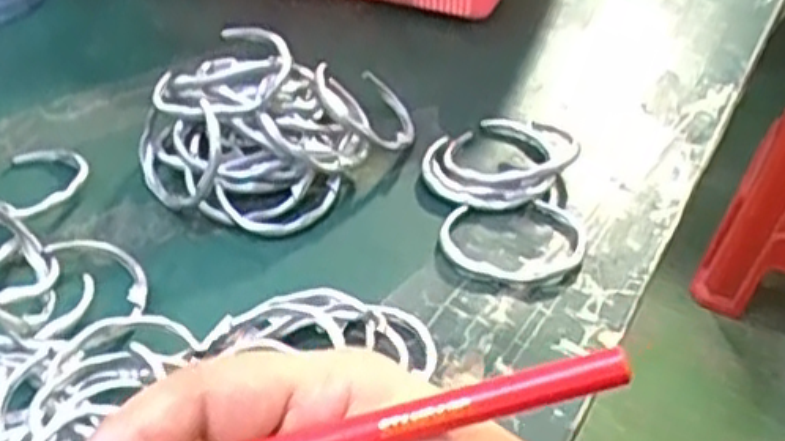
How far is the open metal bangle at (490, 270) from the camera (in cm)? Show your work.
Opposite edges: (438, 246), (586, 235)
Physical size ≈ 6.9 cm
Apparent size = √((586 - 438)² + (246 - 235)²) = 148 px
Focal length ≈ 940 px
Depth = focal length · physical size / apparent size = 940 · 6.9 / 148 = 43.8 cm
